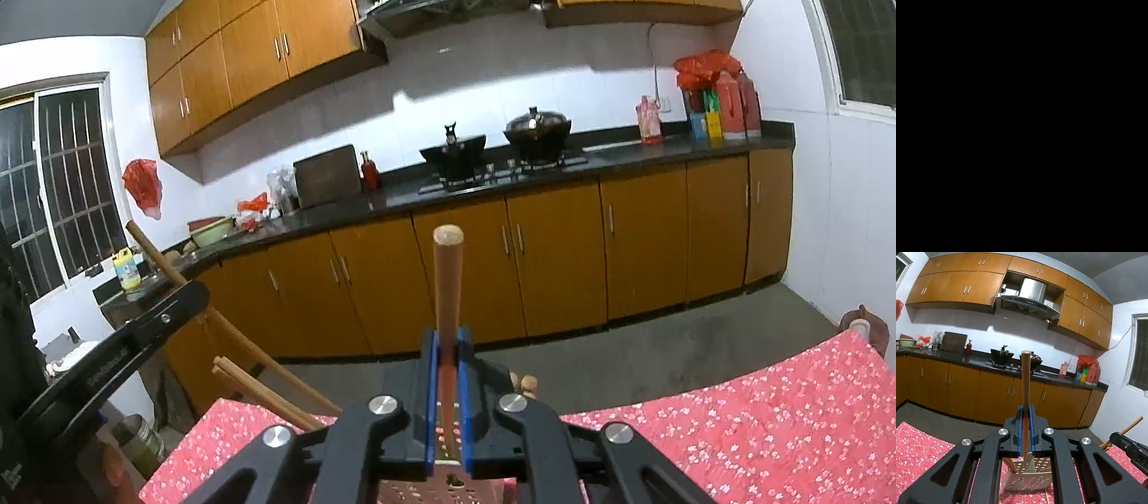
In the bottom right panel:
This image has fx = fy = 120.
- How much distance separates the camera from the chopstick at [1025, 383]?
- 0.10 m
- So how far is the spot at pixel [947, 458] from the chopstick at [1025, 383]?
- 0.08 m
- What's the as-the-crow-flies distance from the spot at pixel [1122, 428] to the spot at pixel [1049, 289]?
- 2.37 m
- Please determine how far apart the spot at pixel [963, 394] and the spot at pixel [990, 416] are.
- 0.42 m
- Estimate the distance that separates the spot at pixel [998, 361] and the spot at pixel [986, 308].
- 0.76 m
